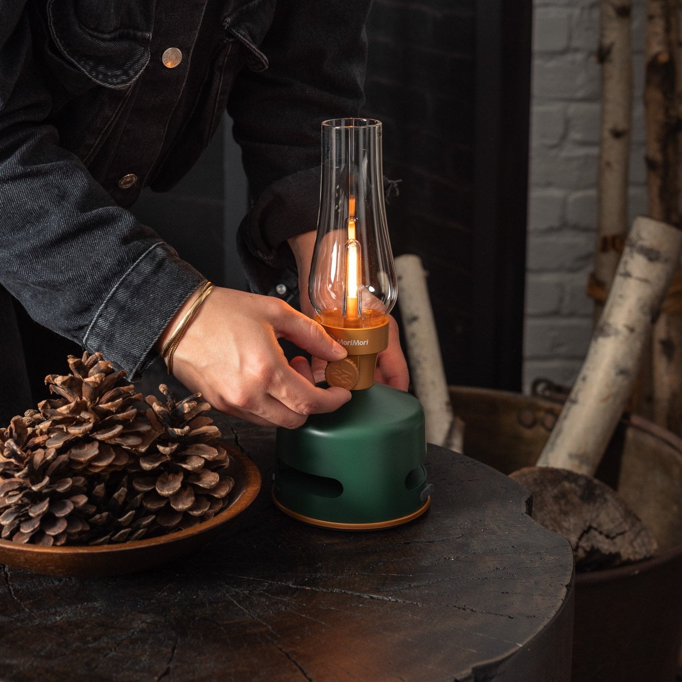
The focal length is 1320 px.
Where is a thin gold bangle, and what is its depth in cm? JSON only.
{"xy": [185, 326], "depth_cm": 81.2}
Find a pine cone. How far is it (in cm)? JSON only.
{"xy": [183, 464], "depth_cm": 76.8}
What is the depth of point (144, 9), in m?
0.89
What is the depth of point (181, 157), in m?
1.09
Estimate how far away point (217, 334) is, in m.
0.80
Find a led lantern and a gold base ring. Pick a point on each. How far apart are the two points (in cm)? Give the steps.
Led lantern: at (354, 313), depth ~ 85.7 cm
Gold base ring: at (353, 525), depth ~ 82.6 cm
Offset across the image ~ 13.3 cm
Depth offset = 85.7 - 82.6 = 3.1 cm
Straight-line distance = sqrt(offset across the image**2 + depth offset**2) = sqrt(13.3**2 + 3.1**2) = 13.7 cm
